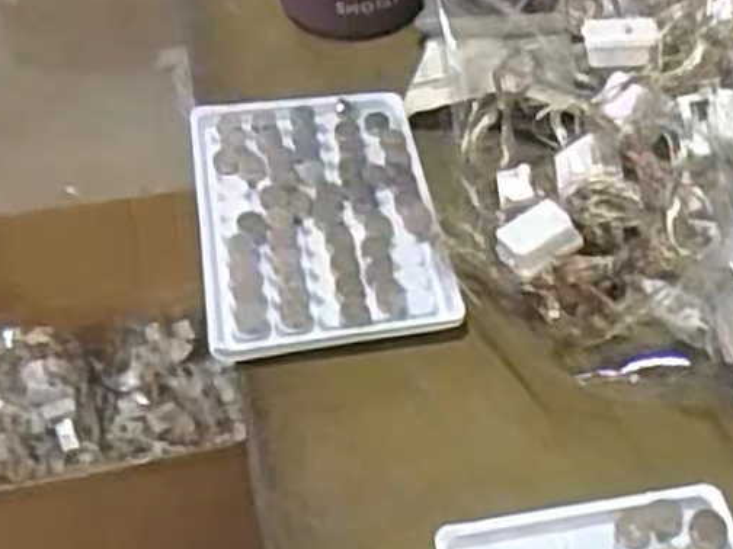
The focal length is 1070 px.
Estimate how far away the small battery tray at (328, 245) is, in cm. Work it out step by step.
Edge pixels: (198, 234), (443, 236)
Physical size: about 10.0 cm
Size in the image = sqrt((443 - 198)^2 + (236 - 234)^2) = 245 px
Depth = focal length * physical size / size in the image = 1070 * 10.0 / 245 = 43.7 cm
